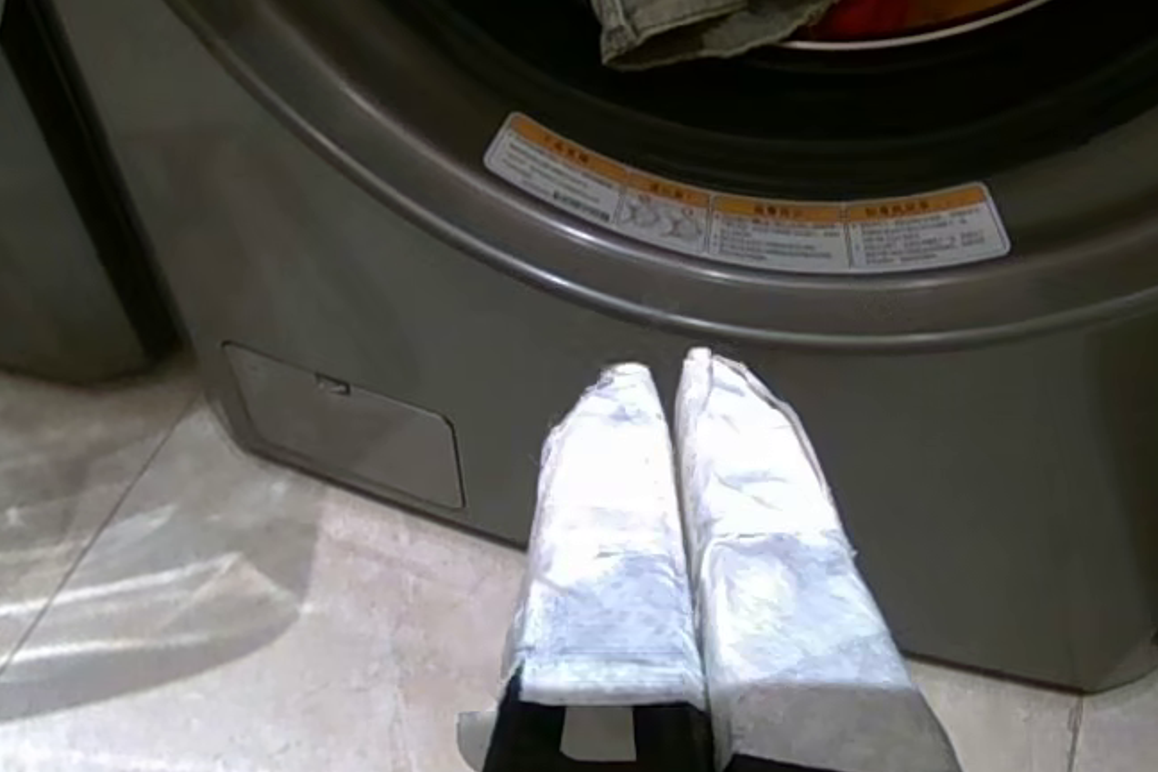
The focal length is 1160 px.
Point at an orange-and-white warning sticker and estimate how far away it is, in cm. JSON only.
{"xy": [921, 231], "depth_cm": 50.6}
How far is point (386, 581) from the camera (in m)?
0.792
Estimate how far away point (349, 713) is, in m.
0.739
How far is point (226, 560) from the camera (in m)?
0.800
